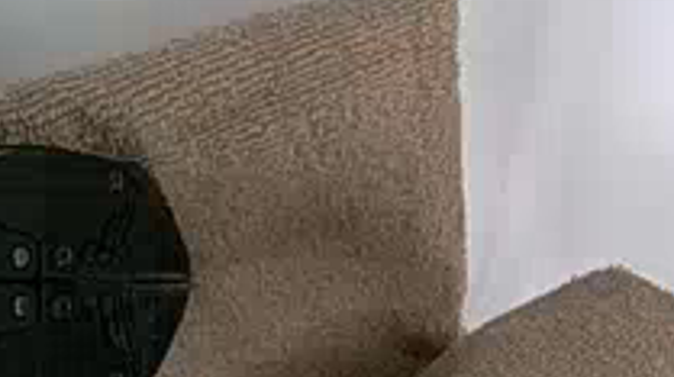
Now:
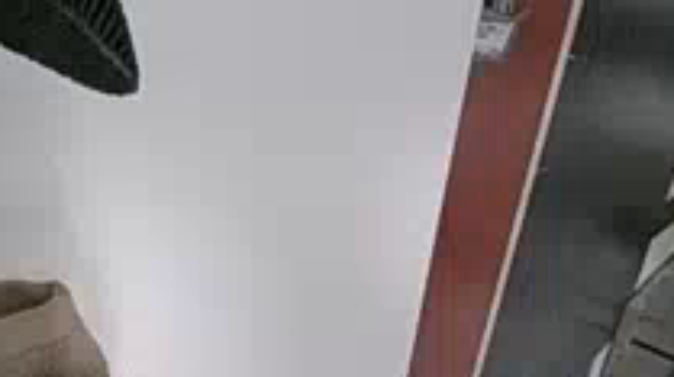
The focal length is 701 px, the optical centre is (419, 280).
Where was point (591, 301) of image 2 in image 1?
out of view
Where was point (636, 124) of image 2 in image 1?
out of view
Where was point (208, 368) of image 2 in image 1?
[571, 64]
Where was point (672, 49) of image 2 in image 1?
out of view
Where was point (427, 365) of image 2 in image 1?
out of view
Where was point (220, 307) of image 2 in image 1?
out of view
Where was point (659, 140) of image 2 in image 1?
out of view
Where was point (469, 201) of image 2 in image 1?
out of view
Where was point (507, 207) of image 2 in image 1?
out of view
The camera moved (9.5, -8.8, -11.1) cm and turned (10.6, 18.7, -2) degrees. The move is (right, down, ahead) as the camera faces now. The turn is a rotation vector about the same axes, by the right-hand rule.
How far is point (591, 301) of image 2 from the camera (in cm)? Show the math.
Match in image 1: out of view, so can't triangulate
Estimated depth ≈ 504.5 cm
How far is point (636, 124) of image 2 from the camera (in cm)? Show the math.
Match in image 1: out of view, so can't triangulate
Estimated depth ≈ 439.5 cm
